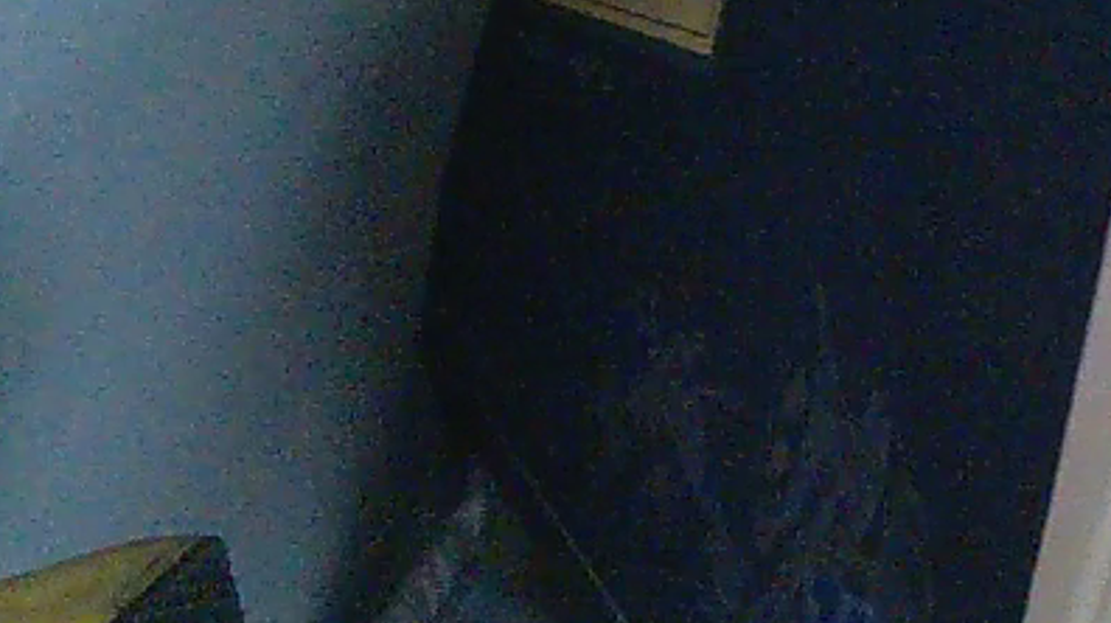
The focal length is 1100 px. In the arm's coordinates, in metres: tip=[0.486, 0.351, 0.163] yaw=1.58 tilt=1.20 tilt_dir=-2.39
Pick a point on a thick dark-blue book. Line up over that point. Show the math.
Thick dark-blue book: at (851, 251)
Going straight down, the gripper lands at: (881, 573)
Gap right in the image ≈ 0.001 m
Gap up in the image ≈ 0.031 m
Image right, in the arm's axes = (cos(yaw), sin(yaw)) = (cos(1.58), sin(1.58)) = (-0.009, 1.000)
Image up, in the arm's axes = (-sin(yaw), cos(yaw)) = (-1.000, -0.009)
Move = gap right × image right + gap up × image up = 0.001 × (-0.009, 1.000) + 0.031 × (-1.000, -0.009) = (-0.031, 0.001) m
Goal = tip + move = (0.486, 0.351) + (-0.031, 0.001) = (0.455, 0.352) m
Distance to move = √((-0.031)² + 0.001²) = 0.031 m
Lined up before moving (within 0.02 m)? 0.031 ≥ 0.02, so no
